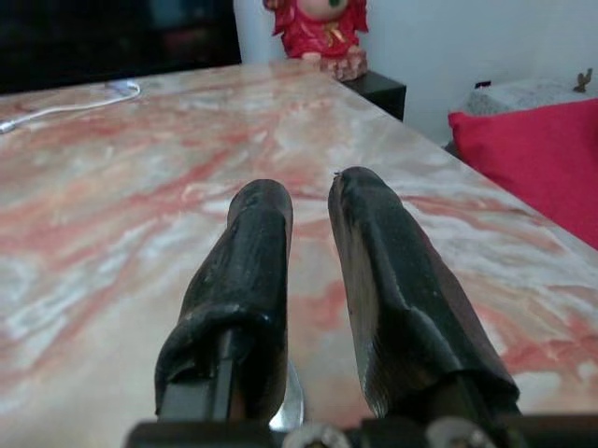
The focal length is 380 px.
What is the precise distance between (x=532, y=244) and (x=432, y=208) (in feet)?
0.229

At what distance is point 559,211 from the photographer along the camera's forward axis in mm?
529

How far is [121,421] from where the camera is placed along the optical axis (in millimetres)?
160

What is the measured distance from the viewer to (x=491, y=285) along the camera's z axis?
0.219m

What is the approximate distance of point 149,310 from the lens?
0.696 feet

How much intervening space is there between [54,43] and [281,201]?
1040 mm

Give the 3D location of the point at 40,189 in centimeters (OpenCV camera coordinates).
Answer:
(-23.9, -3.0, 33.8)

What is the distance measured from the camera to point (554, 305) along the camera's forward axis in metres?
0.206

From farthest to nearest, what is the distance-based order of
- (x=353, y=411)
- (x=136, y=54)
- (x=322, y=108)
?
(x=136, y=54) > (x=322, y=108) > (x=353, y=411)

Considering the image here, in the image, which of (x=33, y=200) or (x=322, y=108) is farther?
(x=322, y=108)

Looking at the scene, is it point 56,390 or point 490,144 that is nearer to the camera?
point 56,390

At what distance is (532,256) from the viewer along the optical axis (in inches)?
9.41

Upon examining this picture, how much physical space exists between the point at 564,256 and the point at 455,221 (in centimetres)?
6.9

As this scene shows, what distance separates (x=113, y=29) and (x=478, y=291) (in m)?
0.989

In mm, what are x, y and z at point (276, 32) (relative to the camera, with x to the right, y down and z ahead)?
(-67, -495, 969)

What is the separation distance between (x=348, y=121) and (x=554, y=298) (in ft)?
0.949

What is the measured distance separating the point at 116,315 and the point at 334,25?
3.117ft

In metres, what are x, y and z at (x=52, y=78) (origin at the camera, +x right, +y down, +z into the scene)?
(-0.600, -0.346, 0.891)

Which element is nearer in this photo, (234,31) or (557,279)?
(557,279)

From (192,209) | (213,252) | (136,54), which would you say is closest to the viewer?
(213,252)

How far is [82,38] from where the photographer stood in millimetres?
867

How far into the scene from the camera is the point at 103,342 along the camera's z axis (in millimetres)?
195

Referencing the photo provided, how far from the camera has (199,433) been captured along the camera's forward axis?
0.051 meters
